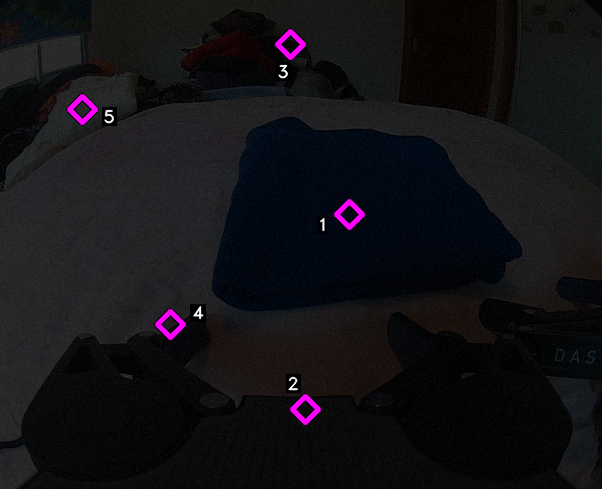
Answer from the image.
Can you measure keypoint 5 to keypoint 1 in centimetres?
That's roughly 77.2 cm.

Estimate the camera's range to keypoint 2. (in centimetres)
Depth: 5.7 cm.

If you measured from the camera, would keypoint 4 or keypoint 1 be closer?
Keypoint 4 is in front.

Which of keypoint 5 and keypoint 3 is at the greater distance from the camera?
Keypoint 3 is further.

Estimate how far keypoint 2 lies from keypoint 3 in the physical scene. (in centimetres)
Roughly 211.8 cm.

